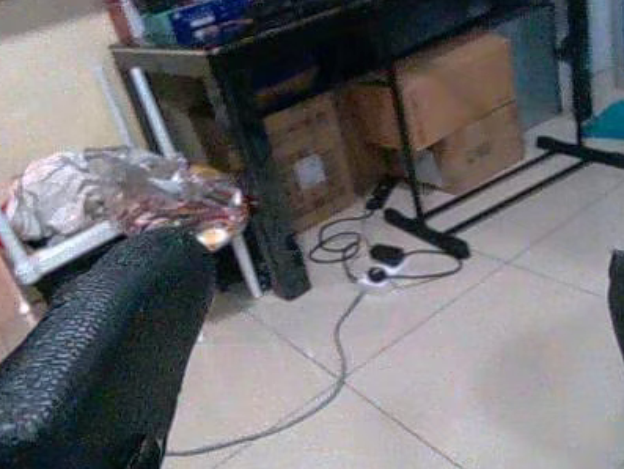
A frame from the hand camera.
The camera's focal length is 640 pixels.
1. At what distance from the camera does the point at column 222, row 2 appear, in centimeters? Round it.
Roughly 176 centimeters from the viewpoint.
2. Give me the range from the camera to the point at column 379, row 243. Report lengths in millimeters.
I'd say 1847 millimeters.
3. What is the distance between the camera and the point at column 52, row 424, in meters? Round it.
Close to 0.06 meters.
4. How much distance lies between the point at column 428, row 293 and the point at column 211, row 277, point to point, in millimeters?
They're about 1509 millimeters apart.
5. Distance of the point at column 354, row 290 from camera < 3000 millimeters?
yes
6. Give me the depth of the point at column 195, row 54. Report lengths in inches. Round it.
It's roughly 58 inches from the lens.
